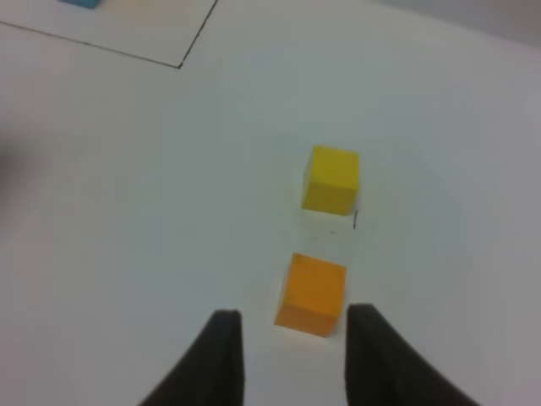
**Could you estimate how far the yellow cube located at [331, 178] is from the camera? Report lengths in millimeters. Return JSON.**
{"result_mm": 418}

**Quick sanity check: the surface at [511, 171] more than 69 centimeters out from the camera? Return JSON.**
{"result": false}

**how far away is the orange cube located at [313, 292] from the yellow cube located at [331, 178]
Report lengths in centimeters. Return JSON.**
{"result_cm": 10.5}

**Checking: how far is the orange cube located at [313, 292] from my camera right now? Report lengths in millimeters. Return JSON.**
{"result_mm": 355}

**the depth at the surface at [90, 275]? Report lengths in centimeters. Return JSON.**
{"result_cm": 37.5}

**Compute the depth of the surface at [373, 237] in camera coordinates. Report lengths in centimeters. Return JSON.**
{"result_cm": 44.1}

